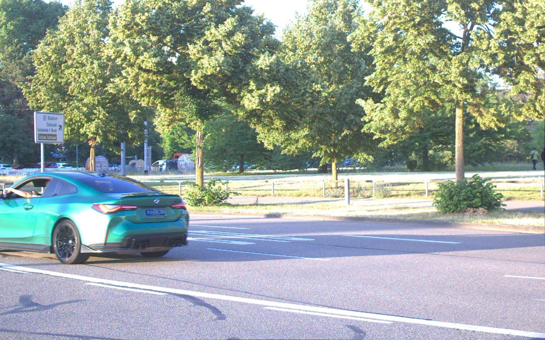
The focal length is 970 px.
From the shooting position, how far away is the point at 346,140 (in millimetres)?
38003

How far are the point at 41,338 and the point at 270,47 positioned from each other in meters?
25.5

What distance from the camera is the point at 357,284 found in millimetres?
12441

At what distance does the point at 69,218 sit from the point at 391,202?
20.4 metres

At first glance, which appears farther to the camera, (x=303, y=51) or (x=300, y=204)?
(x=303, y=51)

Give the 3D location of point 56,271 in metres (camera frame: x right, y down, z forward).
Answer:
(-3.01, 1.46, 13.65)

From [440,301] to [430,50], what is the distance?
16.1 metres

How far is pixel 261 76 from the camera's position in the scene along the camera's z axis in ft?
106

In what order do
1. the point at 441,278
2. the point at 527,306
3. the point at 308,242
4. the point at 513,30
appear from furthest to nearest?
the point at 513,30 → the point at 308,242 → the point at 441,278 → the point at 527,306

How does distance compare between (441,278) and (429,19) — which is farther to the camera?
(429,19)

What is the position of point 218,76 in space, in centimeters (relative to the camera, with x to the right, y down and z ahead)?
(-172, -296, 3198)

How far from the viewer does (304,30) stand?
38918mm

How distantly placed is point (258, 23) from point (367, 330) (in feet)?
84.1

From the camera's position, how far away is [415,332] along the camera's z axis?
352 inches

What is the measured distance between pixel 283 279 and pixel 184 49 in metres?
21.2

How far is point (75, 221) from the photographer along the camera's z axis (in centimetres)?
1451

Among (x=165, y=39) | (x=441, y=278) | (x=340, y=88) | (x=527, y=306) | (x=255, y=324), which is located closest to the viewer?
(x=255, y=324)

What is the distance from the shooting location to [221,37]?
3213 centimetres

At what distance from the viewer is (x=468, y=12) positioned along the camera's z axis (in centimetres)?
2461

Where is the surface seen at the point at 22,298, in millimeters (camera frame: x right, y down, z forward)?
(-2759, 1457, 10800)

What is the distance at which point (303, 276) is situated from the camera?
13.2 m

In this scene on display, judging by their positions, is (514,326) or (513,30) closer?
(514,326)

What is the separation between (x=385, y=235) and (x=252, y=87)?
13514 mm
